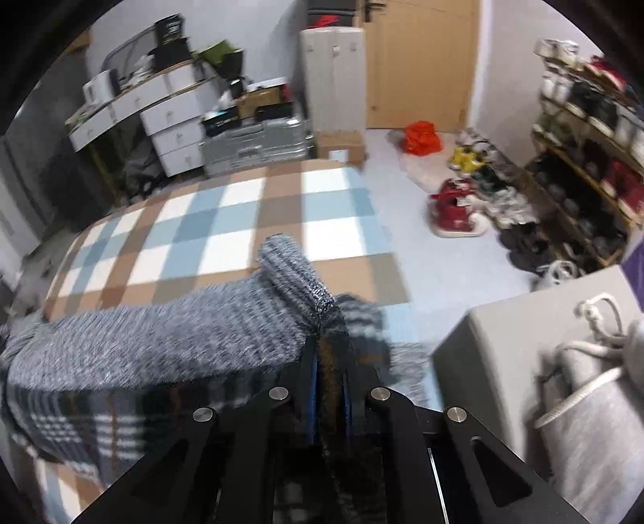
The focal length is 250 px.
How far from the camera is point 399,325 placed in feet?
0.721

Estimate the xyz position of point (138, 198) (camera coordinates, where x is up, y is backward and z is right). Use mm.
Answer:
(523, -1192, -1245)

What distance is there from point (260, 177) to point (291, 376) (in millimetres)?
388

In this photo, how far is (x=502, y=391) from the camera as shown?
0.431 ft

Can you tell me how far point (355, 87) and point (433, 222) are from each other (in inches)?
29.25

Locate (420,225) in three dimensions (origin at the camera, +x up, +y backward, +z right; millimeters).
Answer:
(217, -929, 362)

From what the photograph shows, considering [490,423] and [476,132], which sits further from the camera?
[476,132]

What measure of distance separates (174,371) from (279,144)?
102.4 centimetres

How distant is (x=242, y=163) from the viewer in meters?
0.970

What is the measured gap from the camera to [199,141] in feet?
3.357

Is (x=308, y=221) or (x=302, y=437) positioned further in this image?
(x=308, y=221)

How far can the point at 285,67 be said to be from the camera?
1.077 meters

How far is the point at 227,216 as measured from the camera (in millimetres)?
334

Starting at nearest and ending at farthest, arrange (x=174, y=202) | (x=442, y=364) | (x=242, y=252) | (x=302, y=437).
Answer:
(x=302, y=437) → (x=442, y=364) → (x=242, y=252) → (x=174, y=202)

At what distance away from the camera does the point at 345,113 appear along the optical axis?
1.029m

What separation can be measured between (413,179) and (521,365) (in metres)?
1.147

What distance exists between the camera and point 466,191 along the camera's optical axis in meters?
0.812
